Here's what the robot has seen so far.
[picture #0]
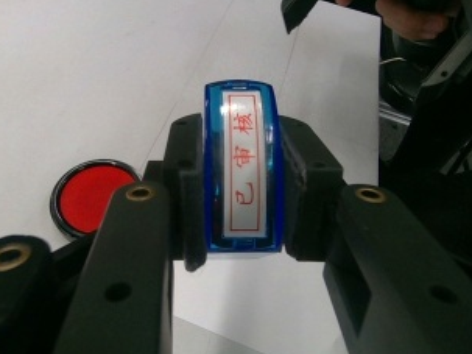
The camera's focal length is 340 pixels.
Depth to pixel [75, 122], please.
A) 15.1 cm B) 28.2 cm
B

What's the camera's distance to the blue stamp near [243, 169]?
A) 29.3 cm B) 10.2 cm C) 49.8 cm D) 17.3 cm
B

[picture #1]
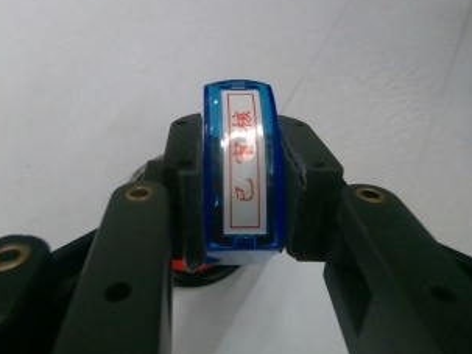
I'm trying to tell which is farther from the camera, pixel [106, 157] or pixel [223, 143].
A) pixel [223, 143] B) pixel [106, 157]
B

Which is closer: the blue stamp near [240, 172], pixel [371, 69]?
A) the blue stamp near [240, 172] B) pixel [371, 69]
A

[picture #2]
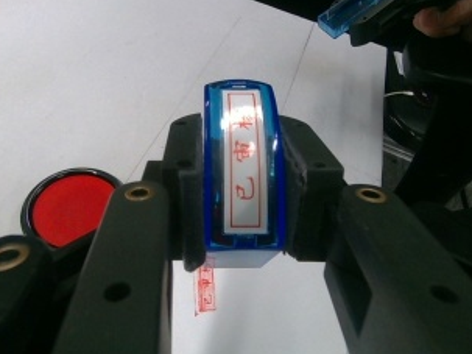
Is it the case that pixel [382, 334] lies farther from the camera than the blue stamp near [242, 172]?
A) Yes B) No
B

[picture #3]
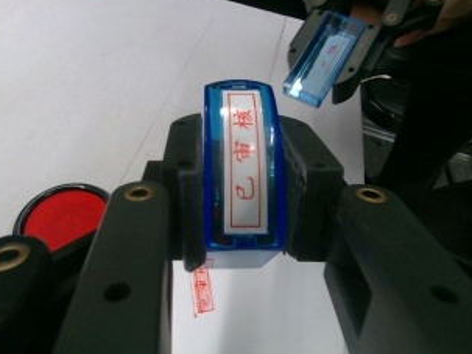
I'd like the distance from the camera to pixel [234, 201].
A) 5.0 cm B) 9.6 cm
B

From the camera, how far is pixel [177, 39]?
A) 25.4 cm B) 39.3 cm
B

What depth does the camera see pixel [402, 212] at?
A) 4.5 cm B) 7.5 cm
B

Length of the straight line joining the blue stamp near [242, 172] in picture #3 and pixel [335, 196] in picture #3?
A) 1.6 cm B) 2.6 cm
B

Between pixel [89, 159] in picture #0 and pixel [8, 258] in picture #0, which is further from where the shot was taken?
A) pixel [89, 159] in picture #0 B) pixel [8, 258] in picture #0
A

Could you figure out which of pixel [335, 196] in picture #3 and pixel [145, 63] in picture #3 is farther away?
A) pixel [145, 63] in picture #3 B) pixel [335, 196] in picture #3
A

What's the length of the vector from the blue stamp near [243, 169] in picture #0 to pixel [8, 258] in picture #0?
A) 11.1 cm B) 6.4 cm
B

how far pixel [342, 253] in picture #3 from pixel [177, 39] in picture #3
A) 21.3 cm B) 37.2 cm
B

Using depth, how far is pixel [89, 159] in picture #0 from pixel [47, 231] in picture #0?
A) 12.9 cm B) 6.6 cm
B

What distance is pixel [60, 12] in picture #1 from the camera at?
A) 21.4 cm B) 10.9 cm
A

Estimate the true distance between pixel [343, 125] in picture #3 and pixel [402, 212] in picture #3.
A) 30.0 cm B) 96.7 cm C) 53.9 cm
A

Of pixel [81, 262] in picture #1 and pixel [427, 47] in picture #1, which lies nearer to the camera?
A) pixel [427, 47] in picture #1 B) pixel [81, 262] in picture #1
B

